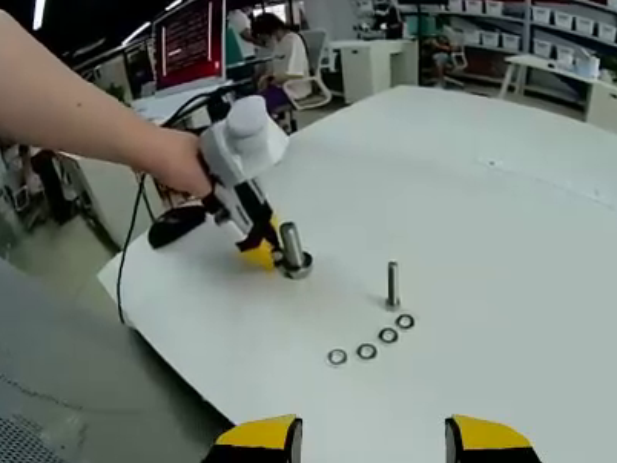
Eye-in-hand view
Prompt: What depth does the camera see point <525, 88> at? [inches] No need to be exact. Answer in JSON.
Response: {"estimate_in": 151}

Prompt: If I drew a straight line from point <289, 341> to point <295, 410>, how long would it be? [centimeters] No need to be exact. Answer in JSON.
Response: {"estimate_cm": 8}

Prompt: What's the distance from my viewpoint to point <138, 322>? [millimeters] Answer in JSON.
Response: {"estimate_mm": 382}

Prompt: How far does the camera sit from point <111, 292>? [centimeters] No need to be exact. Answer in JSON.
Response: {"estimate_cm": 45}

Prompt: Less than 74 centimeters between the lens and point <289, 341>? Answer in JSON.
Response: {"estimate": true}

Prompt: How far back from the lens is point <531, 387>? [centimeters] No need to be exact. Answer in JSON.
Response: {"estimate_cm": 21}

